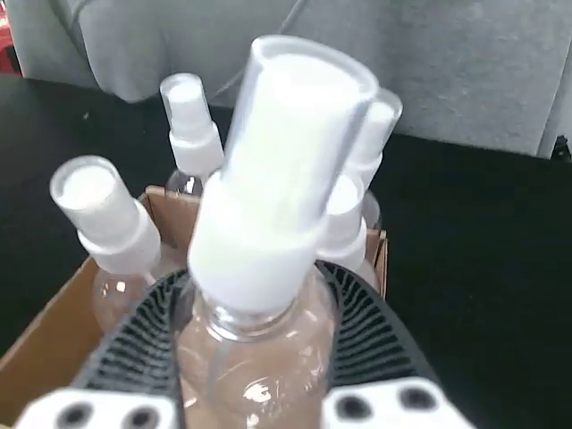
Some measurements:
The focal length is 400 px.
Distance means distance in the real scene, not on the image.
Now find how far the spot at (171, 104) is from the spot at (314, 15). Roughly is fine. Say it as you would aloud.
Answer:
Nine inches
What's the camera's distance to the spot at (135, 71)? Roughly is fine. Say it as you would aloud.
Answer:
Fifteen inches
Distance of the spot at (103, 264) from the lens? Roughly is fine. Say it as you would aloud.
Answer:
Five inches
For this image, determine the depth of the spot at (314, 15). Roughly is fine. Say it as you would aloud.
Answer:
Thirteen inches
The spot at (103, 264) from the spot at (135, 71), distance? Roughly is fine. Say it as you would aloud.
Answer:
Twelve inches
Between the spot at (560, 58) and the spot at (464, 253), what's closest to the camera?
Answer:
The spot at (464, 253)
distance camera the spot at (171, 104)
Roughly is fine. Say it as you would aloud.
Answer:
Seven inches
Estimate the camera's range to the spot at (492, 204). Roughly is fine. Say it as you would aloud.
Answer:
Twelve inches
